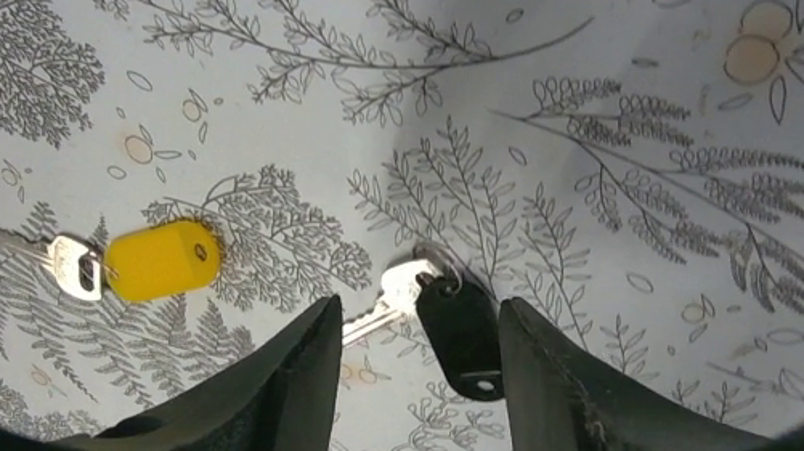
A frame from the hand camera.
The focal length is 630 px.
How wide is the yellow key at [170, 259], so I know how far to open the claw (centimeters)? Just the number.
2.2
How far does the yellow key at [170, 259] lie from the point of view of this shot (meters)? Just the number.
0.199
